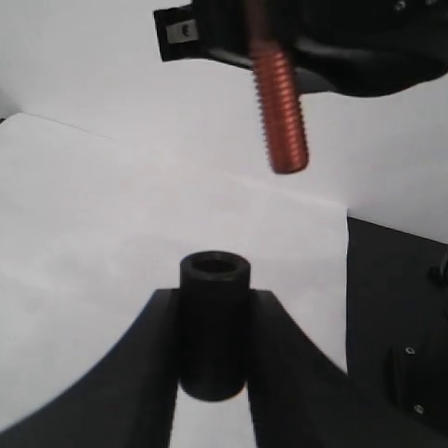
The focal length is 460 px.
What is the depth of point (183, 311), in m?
0.107
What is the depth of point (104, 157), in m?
0.684
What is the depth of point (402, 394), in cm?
43.1
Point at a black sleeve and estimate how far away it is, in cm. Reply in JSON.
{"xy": [215, 327], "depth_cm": 10.3}
